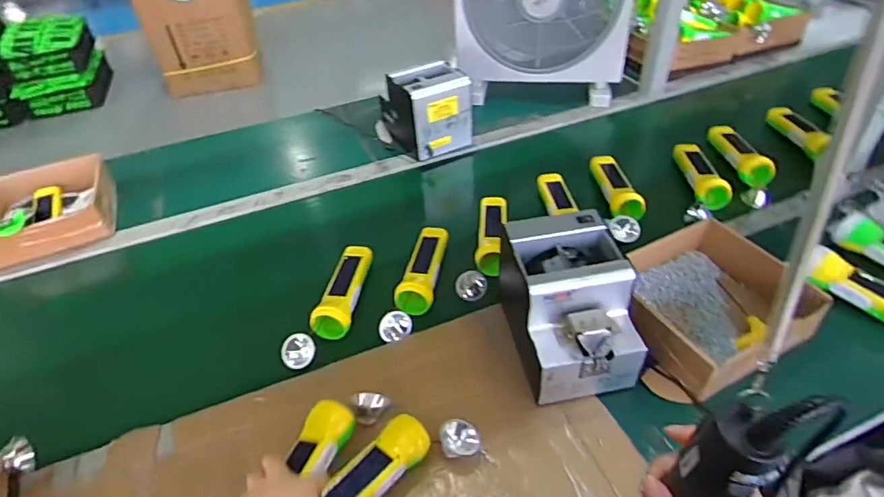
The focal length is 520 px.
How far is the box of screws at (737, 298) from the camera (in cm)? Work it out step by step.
Opposite edges: (663, 372), (812, 286)
Real size ≈ 22.6 cm
Apparent size = √((812 − 663)² + (372 − 286)²) = 172 px
Depth = focal length × real size ÷ apparent size = 520 × 22.6 ÷ 172 = 68.3 cm
